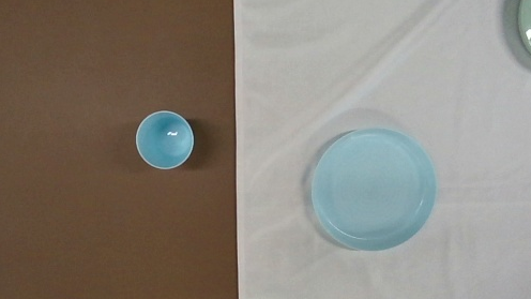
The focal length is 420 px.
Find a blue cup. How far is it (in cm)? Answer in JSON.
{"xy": [164, 138], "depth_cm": 62.2}
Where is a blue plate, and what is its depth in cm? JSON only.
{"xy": [374, 187], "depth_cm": 62.7}
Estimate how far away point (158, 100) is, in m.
0.63
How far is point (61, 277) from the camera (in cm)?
65.8
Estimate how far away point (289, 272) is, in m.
0.65
